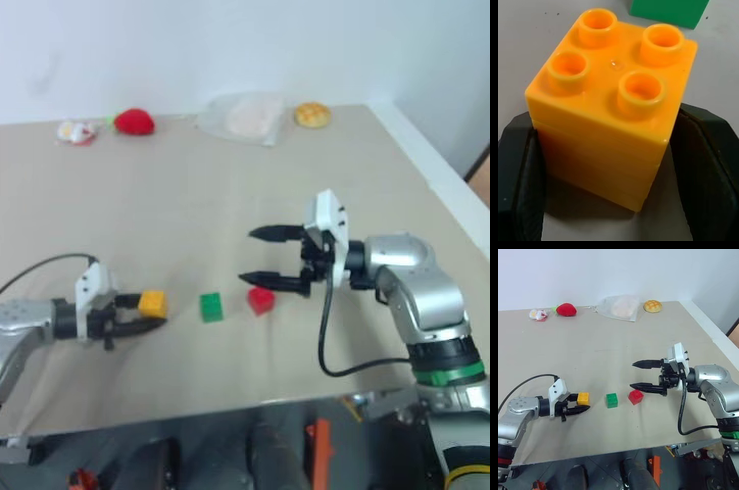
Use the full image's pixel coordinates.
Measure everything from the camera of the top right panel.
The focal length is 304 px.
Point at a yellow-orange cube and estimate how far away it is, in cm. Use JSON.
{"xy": [611, 107], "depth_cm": 6.9}
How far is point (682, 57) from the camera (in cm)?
8.1
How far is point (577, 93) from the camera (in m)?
0.071
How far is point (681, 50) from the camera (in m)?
0.082
